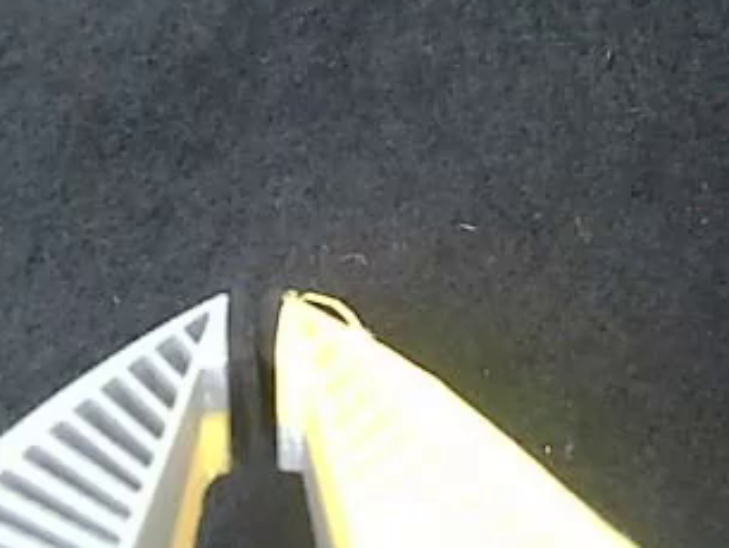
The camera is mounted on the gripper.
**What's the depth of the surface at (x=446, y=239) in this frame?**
roughly 15.7 cm

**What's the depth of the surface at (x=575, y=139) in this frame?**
roughly 16.1 cm

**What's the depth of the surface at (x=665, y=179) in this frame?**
roughly 16.3 cm

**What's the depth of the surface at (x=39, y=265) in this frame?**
roughly 14.7 cm

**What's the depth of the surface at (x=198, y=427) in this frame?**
roughly 11.7 cm

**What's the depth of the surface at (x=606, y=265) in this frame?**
roughly 16.1 cm

